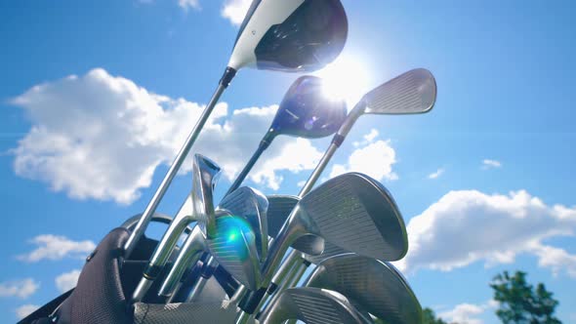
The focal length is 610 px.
### What is the depth value of the golf club shaft at (x=177, y=165)?
A. 1177mm
B. 811mm
C. 559mm
D. 1708mm
B.

